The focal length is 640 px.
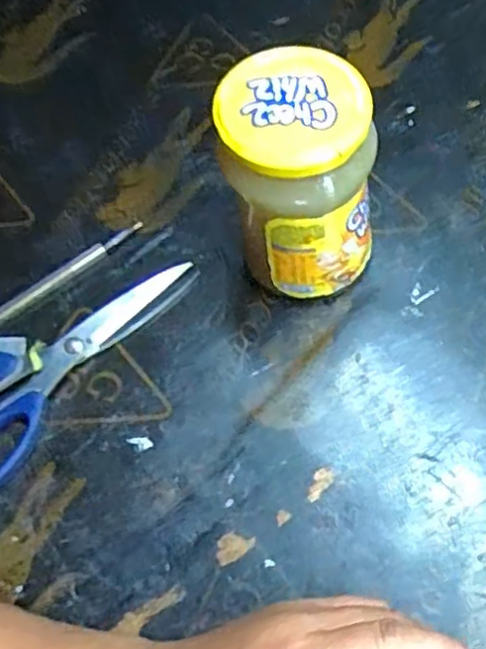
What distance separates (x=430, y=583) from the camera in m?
0.318

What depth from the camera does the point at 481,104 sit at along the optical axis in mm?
441

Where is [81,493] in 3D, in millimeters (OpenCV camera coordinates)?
(-84, 91, 367)

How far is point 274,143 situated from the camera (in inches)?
11.34

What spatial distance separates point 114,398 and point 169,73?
25.1 cm

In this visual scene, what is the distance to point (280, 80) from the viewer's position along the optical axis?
0.299m

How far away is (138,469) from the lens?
0.368 meters

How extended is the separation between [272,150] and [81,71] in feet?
0.889

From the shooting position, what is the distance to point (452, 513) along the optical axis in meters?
0.331

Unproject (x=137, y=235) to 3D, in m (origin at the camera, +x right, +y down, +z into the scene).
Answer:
(-0.066, -0.058, 0.433)

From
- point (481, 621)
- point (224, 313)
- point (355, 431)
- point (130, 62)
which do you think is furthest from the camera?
point (130, 62)

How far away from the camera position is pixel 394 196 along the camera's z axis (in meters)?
0.418

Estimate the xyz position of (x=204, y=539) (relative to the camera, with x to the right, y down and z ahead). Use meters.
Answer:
(-0.018, 0.112, 0.347)

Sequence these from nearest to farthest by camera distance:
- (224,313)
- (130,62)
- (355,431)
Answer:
(355,431), (224,313), (130,62)

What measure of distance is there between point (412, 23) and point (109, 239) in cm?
28.4

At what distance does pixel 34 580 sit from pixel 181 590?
7.6 centimetres

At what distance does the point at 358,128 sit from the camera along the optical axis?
28.2 centimetres

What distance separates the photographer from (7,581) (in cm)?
35.4

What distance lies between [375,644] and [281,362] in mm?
175

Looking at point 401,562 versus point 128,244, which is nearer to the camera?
point 401,562

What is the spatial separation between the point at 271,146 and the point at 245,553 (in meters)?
0.206

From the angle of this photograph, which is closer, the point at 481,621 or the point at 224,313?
the point at 481,621

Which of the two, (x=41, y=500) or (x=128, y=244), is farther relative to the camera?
(x=128, y=244)
